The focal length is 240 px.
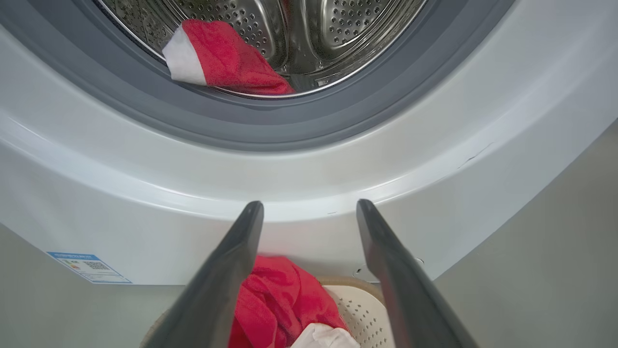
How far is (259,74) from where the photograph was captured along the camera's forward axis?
0.21 metres

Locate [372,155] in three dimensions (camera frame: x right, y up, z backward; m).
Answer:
(0.058, 0.012, -0.209)

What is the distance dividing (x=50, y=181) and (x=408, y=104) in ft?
1.02

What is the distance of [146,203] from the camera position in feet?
0.73

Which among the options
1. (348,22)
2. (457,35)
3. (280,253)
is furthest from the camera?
(280,253)

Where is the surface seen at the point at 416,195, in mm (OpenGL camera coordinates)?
(106, -25, -228)

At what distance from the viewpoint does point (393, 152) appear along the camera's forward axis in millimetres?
205

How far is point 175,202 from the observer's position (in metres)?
0.23

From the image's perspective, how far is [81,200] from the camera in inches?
8.64

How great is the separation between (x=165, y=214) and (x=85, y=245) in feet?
0.50

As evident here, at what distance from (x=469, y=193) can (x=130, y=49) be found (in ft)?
1.07

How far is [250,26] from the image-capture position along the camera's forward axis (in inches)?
8.40

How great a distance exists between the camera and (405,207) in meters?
0.24

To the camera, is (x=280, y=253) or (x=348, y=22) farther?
(x=280, y=253)

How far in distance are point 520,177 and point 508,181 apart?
10mm

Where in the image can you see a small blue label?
(87,266)

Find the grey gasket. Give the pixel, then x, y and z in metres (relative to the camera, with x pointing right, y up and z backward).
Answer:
(290, 125), at (-0.014, 0.035, -0.192)

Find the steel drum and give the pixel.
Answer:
(314, 29)

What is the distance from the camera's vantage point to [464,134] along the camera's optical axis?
0.597 feet

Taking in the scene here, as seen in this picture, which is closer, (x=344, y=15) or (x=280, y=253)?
(x=344, y=15)
